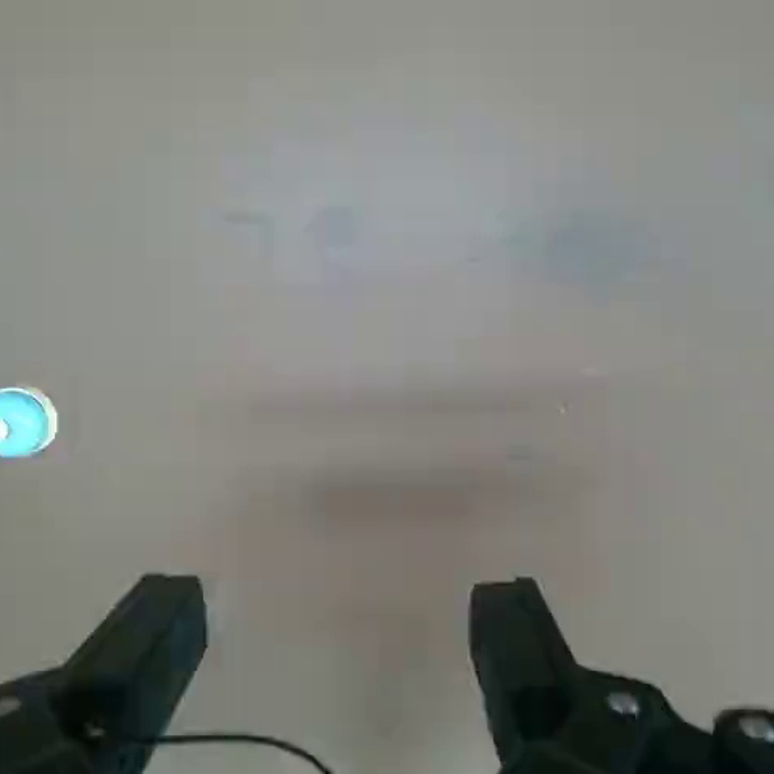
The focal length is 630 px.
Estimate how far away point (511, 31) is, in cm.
51.2
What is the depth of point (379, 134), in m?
0.525
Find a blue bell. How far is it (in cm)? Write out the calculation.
Position in the image: (16, 418)
Edges: (16, 387), (16, 457)
Size in pixels = 457 − 387 = 70 px
Physical size ≈ 6.1 cm
Distance = focal length × physical size / size in pixels = 630 × 6.1 / 70 = 54.9 cm
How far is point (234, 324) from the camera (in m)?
0.551
